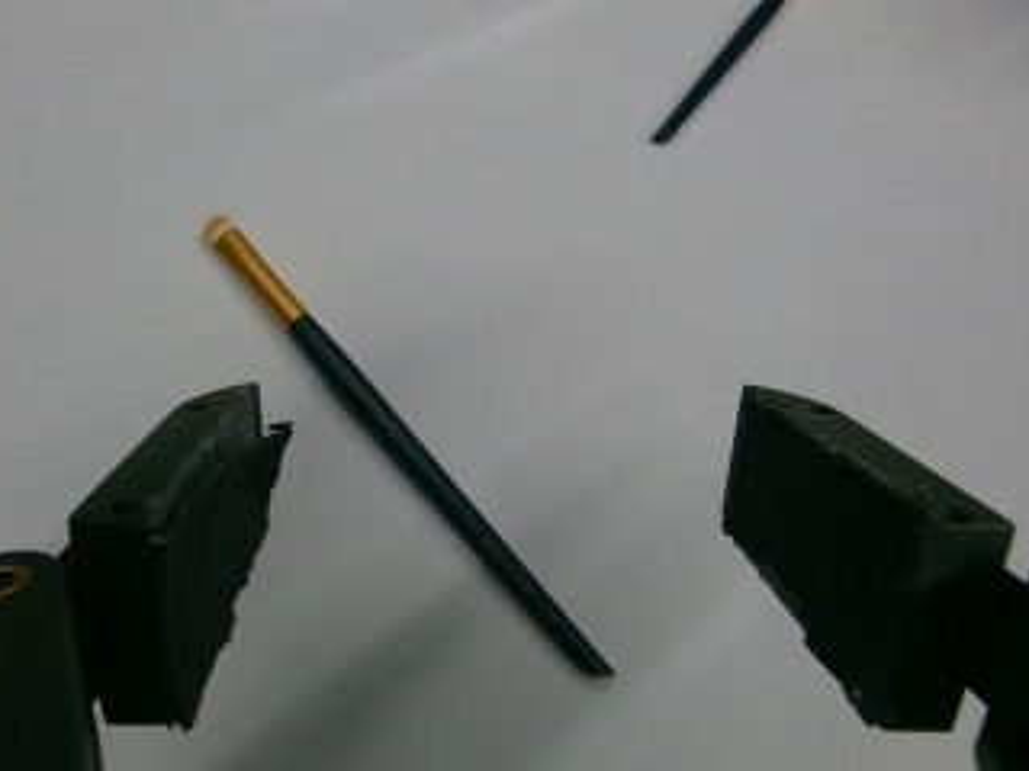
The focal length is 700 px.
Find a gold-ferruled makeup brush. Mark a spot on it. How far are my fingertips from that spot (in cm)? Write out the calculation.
Where the fingertips would meet: pixel (497, 432), depth: about 11.4 cm
Gold-ferruled makeup brush: pixel (336, 367), depth: about 17.8 cm
Forward = object depth - fingertip depth = 17.8 - 11.4 = 6.4 cm
Right of the fingertips: about -3.5 cm
Down from the fingertips: about -1.2 cm
Total distance = sqrt(forward^2 + right^2 + down^2) = sqrt(6.4^2 + (-3.5)^2 + (-1.2)^2) = 7.4 cm
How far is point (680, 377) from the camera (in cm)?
18.8
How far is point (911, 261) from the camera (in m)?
0.22
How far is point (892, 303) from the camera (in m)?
0.21
